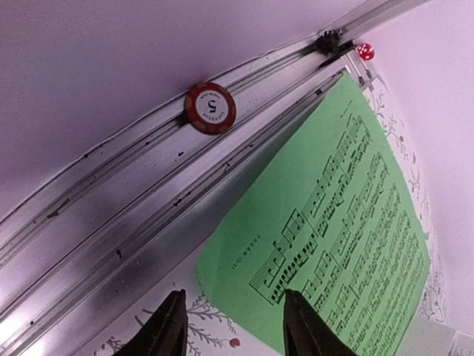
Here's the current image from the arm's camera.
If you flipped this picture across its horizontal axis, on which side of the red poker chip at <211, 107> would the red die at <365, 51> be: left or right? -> right
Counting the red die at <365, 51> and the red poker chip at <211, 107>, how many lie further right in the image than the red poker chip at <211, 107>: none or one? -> one
